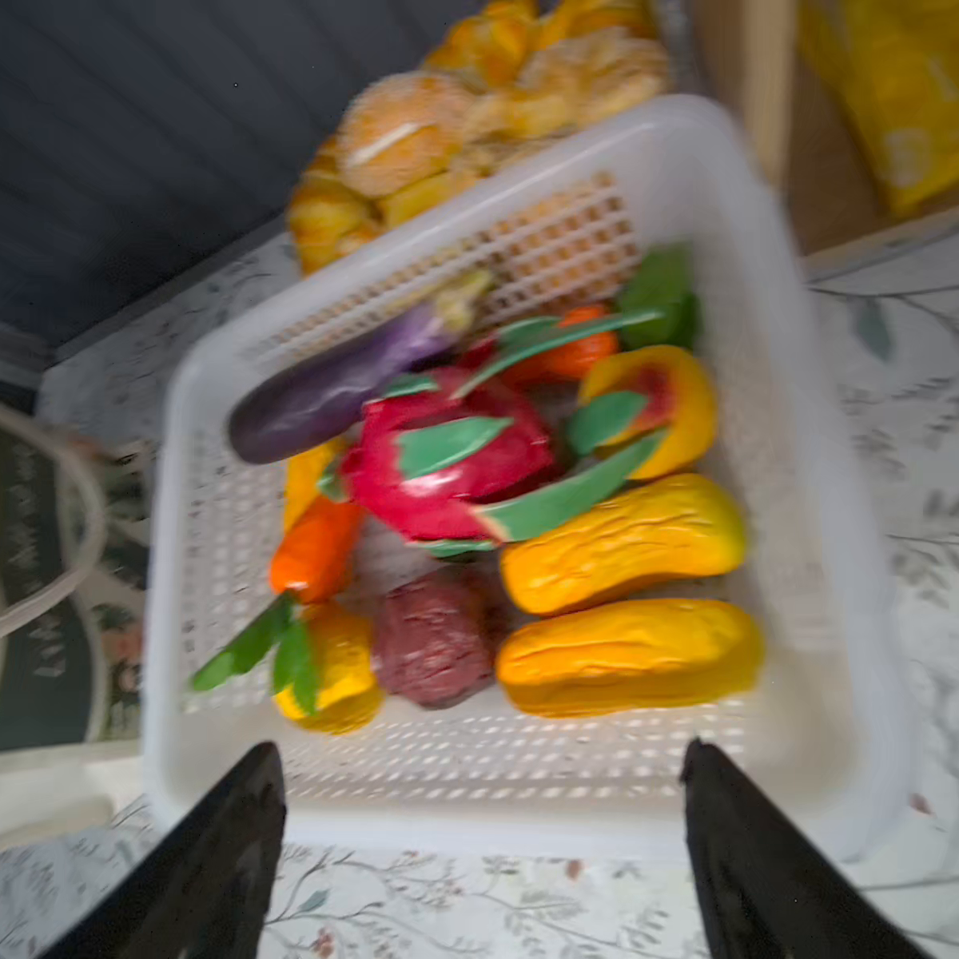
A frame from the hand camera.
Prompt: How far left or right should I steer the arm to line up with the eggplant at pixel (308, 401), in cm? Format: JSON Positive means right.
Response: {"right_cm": -10.2}

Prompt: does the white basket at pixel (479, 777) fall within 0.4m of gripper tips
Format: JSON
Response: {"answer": true}

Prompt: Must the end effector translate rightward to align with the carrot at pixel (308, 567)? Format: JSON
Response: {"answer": false}

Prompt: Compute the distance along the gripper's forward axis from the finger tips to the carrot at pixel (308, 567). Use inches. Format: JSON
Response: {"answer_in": 7.6}

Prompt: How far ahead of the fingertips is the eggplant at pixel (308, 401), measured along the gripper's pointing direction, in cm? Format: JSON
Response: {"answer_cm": 24.1}

